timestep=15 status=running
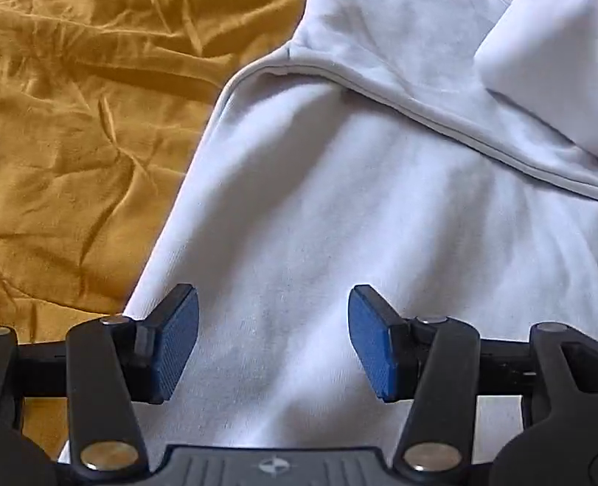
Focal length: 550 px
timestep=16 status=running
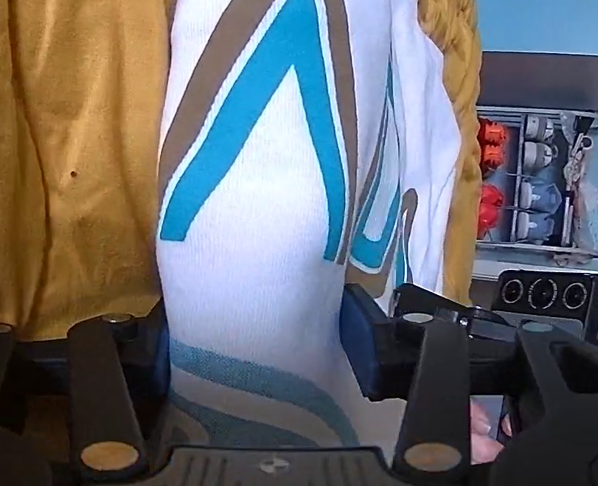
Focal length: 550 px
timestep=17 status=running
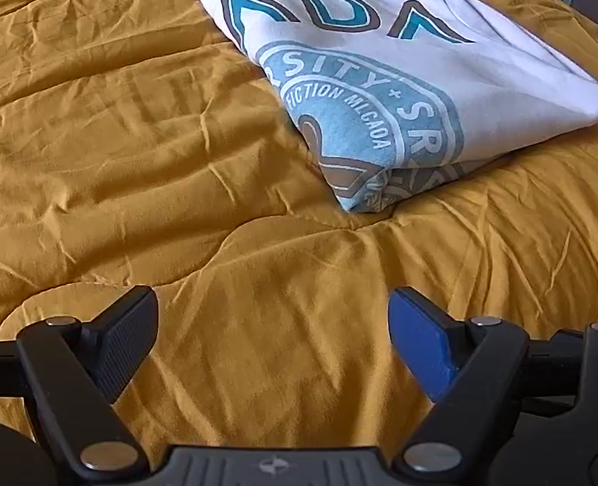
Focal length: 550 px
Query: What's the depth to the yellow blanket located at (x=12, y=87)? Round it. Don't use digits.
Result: Thirty-four centimetres.
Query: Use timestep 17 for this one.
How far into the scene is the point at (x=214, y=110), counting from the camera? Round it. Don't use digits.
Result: Thirty-six centimetres.
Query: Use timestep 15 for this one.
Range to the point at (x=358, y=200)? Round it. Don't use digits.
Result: Twenty-five centimetres.
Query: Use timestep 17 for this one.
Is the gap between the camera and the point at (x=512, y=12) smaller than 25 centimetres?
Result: Nope.
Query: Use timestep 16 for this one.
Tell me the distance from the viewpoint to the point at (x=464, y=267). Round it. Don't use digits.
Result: Fifty-five centimetres.
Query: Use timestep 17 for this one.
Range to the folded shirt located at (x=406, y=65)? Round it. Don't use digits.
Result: Thirty-four centimetres.
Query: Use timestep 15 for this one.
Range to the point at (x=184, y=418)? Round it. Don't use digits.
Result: Seventeen centimetres.
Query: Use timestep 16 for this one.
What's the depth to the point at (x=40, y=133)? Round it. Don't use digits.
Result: Ten centimetres.
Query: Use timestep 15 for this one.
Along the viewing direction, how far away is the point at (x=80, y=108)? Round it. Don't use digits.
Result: Twenty-four centimetres.
